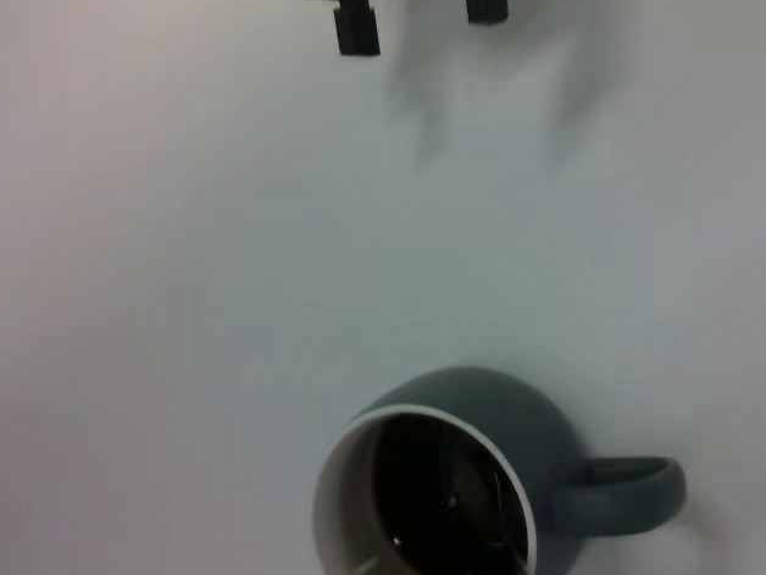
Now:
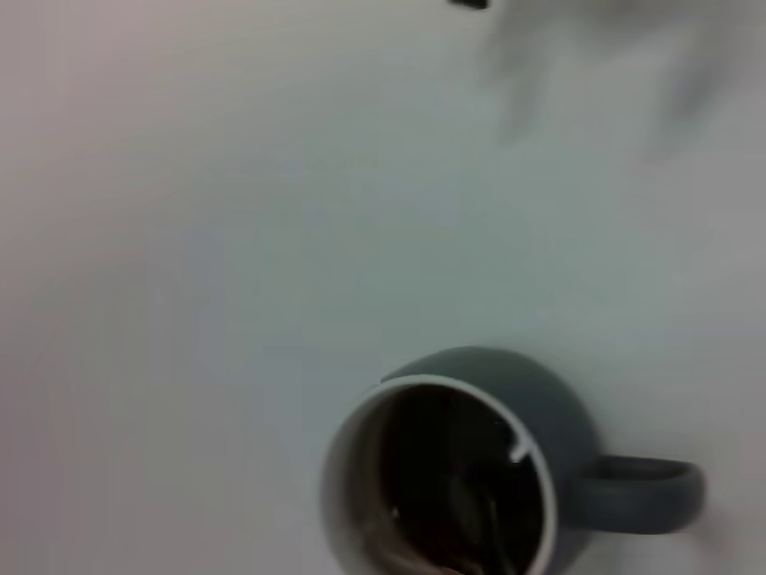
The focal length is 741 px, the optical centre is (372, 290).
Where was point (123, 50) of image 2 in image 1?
[73, 139]
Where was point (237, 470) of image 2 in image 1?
[234, 525]
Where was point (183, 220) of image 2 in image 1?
[150, 291]
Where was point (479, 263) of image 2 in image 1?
[428, 294]
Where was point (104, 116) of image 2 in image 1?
[63, 203]
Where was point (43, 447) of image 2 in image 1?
[48, 529]
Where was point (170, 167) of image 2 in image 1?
[131, 243]
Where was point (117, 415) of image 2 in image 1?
[114, 488]
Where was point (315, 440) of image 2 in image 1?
[302, 485]
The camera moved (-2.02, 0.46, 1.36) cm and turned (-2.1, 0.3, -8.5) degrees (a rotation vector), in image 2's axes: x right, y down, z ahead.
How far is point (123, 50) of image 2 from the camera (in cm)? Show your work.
In image 1: (73, 139)
Lens distortion: small
With the camera's turn undone = (73, 139) rotated by (2.1, -0.3, 8.5) degrees = (94, 67)
Disparity in x = 94 - 123 = -29 px
Pixels from centre = 94 - 372 = -278 px
Depth = (focal length * move right - pixels from centre * move ahead) / disparity = (741 * (-2.02) - (-278) * 1.36) / (-29) = (-1496.82 - (-378.08)) / (-29) = -1118.74 / (-29) = 38.6 cm
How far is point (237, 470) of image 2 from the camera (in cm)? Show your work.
In image 1: (234, 525)
Lens distortion: small
With the camera's turn undone = (234, 525) rotated by (2.1, -0.3, 8.5) degrees = (201, 473)
Disparity in x = 201 - 237 = -36 px
Pixels from centre = 201 - 372 = -171 px
Depth = (focal length * move right - pixels from centre * move ahead) / disparity = (741 * (-2.02) - (-171) * 1.36) / (-36) = (-1496.82 - (-232.56)) / (-36) = -1264.26 / (-36) = 35.1 cm
